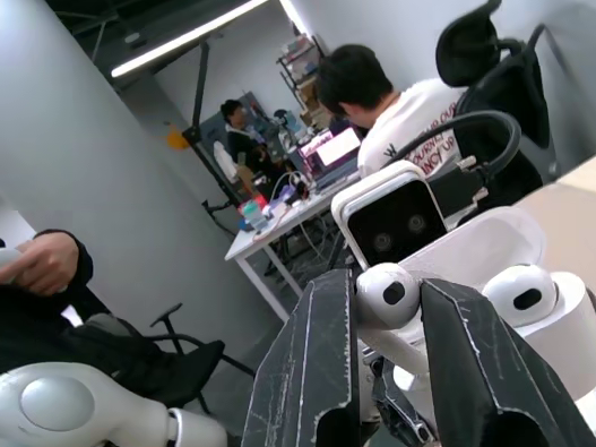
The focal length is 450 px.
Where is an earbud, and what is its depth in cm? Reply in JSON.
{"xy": [521, 293], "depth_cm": 12.7}
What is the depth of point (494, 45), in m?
1.088
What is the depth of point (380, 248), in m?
0.207
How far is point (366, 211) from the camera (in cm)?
20.2
